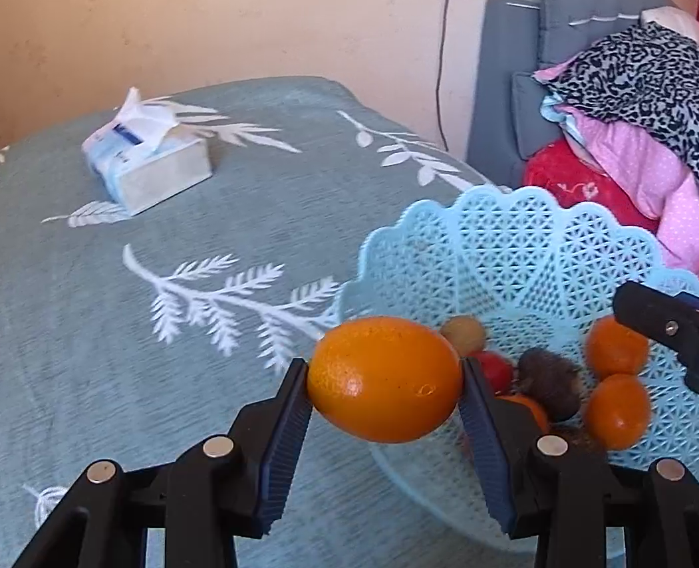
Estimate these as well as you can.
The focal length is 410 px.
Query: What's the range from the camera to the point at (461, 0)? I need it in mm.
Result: It's about 1153 mm away.
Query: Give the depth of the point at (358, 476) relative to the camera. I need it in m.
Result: I'd say 0.176 m.
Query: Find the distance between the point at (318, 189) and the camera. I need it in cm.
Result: It's roughly 34.7 cm from the lens.
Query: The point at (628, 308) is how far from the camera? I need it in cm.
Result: Close to 13.7 cm.
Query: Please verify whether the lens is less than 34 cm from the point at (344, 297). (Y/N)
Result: Y
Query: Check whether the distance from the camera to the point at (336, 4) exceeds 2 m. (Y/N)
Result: N
